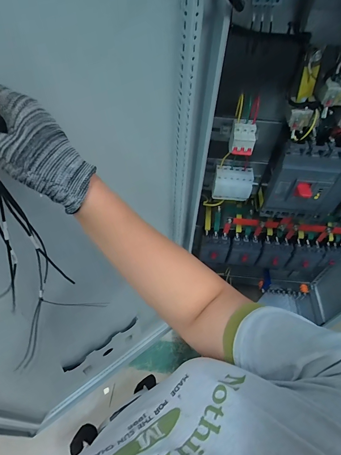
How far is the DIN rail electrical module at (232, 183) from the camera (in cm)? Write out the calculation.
Endpoints: (213, 183), (253, 183)
Real size ≈ 12.4 cm
Size in pixels = 253 - 213 = 40 px
Focal length ≈ 280 px
Distance = focal length × real size / size in pixels = 280 × 12.4 / 40 = 86.8 cm
